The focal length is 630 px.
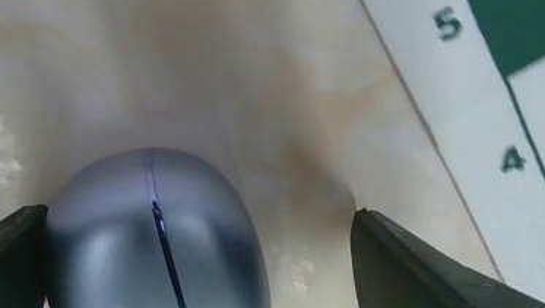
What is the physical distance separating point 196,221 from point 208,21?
4.3 centimetres

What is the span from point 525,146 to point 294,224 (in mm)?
56

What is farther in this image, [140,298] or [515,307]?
[140,298]

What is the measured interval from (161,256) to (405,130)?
2.51 inches

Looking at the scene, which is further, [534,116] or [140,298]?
[534,116]

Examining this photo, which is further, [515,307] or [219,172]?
[219,172]

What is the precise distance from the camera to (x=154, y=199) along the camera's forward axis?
0.124m

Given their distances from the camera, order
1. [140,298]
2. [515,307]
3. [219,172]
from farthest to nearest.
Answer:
1. [219,172]
2. [140,298]
3. [515,307]

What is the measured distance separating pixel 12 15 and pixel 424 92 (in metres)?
0.092

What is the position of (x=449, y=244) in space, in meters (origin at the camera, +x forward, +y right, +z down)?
(0.162, 0.043, 0.022)

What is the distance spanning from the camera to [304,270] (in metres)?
0.160

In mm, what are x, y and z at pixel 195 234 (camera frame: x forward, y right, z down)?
(125, -16, 16)

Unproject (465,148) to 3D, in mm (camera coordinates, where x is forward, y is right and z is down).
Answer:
(152, 44, -1)

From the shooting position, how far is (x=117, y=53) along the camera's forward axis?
5.30 inches

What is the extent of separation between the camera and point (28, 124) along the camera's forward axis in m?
0.138

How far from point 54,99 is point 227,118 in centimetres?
3.9

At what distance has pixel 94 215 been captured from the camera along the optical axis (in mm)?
123

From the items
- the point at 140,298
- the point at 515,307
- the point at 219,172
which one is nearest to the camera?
the point at 515,307

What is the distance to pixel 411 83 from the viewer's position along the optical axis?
5.70 inches

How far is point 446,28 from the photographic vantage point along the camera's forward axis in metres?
0.141

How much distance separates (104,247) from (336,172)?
0.058 m

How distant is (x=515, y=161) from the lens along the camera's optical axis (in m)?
0.155

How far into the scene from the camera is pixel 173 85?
139 mm
